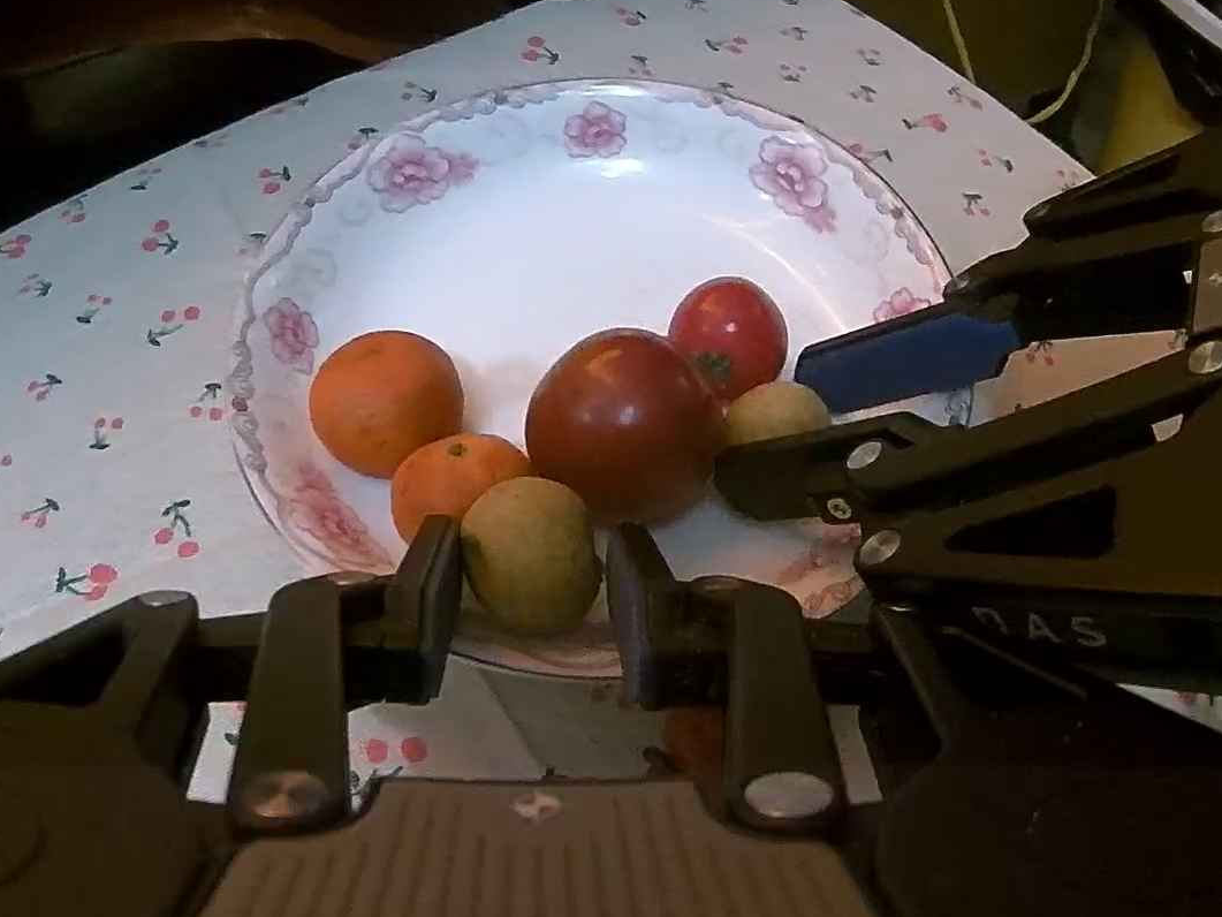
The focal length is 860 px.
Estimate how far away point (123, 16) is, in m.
0.311
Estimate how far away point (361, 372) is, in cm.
18.7
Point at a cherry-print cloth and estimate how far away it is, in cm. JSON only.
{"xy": [6, 457], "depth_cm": 21.7}
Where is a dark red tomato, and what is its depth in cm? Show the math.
Pixel: (627, 426)
Edge pixels: (557, 361), (696, 501)
Span in pixels = sqrt((696 - 557)^2 + (501 - 361)^2) = 197 px
Physical span: about 4.2 cm
Distance = focal length * physical span / span in pixels = 860 * 4.2 / 197 = 18.3 cm
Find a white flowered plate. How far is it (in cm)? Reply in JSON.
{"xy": [517, 224], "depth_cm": 25.4}
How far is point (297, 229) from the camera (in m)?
0.226
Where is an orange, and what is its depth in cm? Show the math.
Pixel: (384, 395)
Edge pixels: (321, 441), (447, 356)
Span in pixels = sqrt((447 - 321)^2 + (441 - 356)^2) = 152 px
Physical span: about 3.4 cm
Distance = focal length * physical span / span in pixels = 860 * 3.4 / 152 = 19.2 cm
